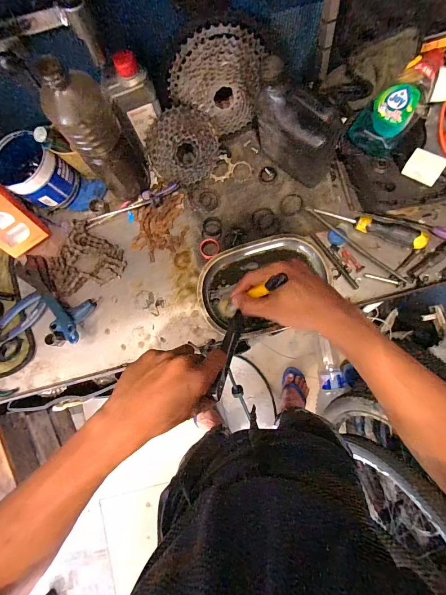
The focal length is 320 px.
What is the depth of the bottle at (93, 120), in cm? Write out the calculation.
Edge pixels: (38, 59), (148, 189)
True size parallel to the image plane ≈ 25.2 cm
Apparent size = √((148 - 38)² + (189 - 59)²) = 170 px
Distance = focal length · true size / apparent size = 320 · 25.2 / 170 = 47.4 cm
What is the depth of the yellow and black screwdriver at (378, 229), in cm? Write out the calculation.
Edge pixels: (314, 209), (424, 248)
True size parallel to the image plane ≈ 19.9 cm
Apparent size = √((424 - 314)² + (248 - 209)²) = 117 px
Distance = focal length · true size / apparent size = 320 · 19.9 / 117 = 54.4 cm
